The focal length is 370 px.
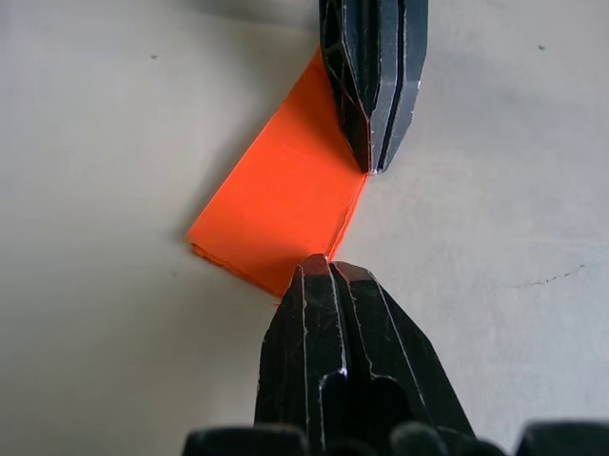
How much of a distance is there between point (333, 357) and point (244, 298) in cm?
4.2

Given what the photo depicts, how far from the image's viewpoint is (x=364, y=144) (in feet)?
0.390

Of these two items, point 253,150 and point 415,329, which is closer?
point 415,329

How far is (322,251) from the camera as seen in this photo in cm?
10.8

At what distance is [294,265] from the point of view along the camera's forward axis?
0.104 m

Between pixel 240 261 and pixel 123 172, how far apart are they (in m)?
0.040

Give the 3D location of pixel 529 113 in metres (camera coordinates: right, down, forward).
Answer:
(0.096, -0.047, 0.158)

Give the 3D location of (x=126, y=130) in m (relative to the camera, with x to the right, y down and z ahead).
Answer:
(-0.050, -0.026, 0.105)

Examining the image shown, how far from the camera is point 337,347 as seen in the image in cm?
6.3

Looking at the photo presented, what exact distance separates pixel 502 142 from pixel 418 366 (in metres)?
0.116

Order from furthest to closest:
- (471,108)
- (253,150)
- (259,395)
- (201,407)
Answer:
(471,108), (253,150), (201,407), (259,395)

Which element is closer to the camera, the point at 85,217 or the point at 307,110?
the point at 85,217

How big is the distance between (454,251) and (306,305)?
68 mm

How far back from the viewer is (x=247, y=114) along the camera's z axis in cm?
11.8

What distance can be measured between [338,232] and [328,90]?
52 mm

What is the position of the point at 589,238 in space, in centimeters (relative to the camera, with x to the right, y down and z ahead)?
(10.8, 0.6, 14.1)

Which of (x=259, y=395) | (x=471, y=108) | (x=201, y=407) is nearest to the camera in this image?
(x=259, y=395)

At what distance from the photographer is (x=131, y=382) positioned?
0.082 m

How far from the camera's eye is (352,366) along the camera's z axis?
6.4cm

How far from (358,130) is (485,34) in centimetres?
10.1

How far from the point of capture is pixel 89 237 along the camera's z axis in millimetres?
92

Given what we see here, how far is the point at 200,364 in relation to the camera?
0.283 ft

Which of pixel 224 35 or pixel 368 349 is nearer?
pixel 368 349
